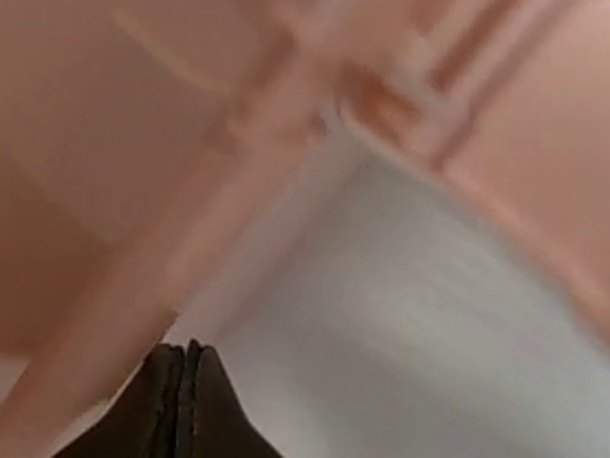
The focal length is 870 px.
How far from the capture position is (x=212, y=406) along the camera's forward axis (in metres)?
0.110

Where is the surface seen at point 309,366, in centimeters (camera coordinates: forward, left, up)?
(23.0, -0.1, -3.7)

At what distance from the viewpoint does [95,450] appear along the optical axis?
9.3cm

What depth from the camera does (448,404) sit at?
8.57 inches

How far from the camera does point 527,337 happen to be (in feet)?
0.686

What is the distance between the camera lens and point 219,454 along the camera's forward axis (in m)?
0.093

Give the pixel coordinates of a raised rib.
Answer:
(179, 223)

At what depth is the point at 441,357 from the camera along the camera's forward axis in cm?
21.7

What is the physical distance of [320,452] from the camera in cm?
23.2

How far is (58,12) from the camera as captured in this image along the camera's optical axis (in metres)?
0.225
